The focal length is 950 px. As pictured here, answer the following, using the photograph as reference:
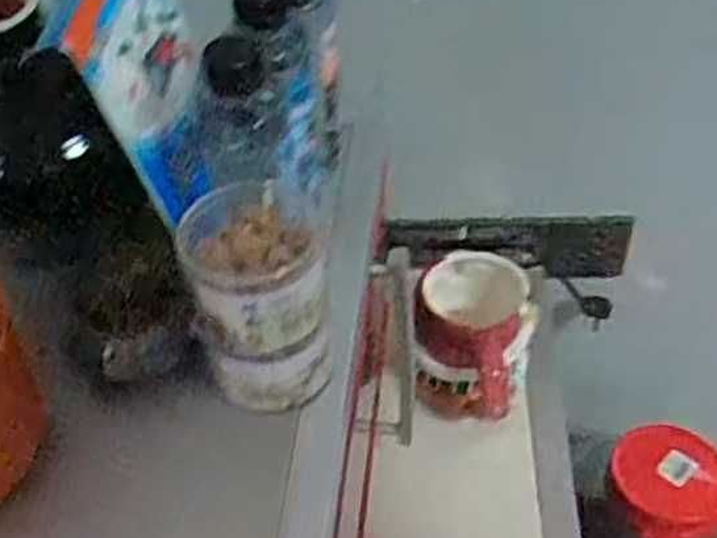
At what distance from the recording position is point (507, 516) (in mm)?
828

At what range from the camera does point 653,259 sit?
105.8 cm

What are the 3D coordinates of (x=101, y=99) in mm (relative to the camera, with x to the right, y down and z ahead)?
(-142, -94, 515)

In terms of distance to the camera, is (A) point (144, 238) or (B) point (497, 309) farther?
(B) point (497, 309)

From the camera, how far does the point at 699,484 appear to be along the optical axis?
42.72 inches

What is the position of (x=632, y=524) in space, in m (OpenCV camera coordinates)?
(0.302, 0.285, 1.087)

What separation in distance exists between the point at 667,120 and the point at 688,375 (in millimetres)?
445

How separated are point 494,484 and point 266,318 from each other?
1.394 feet

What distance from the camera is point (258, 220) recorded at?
51.1cm

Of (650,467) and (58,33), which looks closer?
(58,33)

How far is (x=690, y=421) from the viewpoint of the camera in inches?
49.13

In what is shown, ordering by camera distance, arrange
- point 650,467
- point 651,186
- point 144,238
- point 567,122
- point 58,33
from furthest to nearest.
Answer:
1. point 650,467
2. point 651,186
3. point 567,122
4. point 144,238
5. point 58,33

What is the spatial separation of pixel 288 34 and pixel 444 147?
0.33 metres

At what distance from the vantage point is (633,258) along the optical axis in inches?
41.60

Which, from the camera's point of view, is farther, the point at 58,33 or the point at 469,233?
the point at 469,233

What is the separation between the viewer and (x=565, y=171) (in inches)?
36.29

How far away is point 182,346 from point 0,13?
0.22 meters

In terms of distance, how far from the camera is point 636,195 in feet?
3.16

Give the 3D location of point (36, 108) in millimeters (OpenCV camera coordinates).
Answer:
(-191, -95, 549)

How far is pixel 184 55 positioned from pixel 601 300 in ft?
2.08

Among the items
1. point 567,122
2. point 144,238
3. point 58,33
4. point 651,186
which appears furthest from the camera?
point 651,186

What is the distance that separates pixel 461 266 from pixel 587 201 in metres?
0.19

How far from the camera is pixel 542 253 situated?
1037mm
